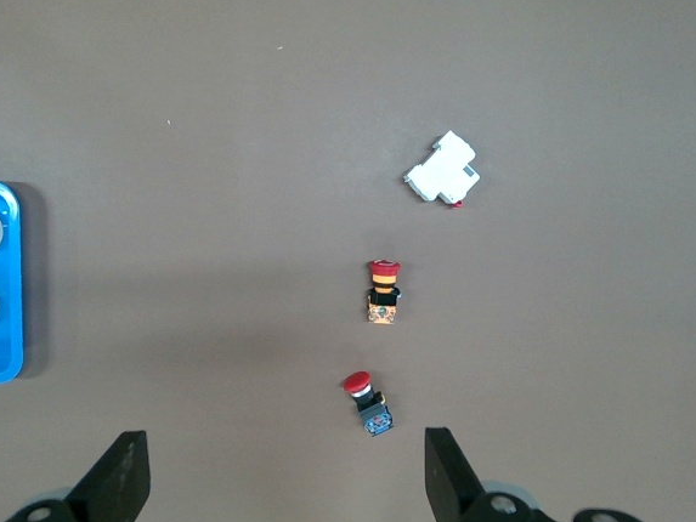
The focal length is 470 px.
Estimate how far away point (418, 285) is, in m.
0.614
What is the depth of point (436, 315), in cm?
61.8
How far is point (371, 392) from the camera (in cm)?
61.1
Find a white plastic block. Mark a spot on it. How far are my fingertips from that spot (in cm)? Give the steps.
Where the fingertips would meet: pixel (286, 437), depth: about 16.4 cm
White plastic block: pixel (445, 170), depth: about 56.0 cm
Ahead = object depth - fingertip depth = 56.0 - 16.4 = 39.6 cm
Right of the fingertips: about 16.3 cm
Down from the fingertips: about -17.4 cm
Straight-line distance = sqrt(ahead^2 + right^2 + down^2) = sqrt(39.6^2 + 16.3^2 + (-17.4)^2) = 46.2 cm
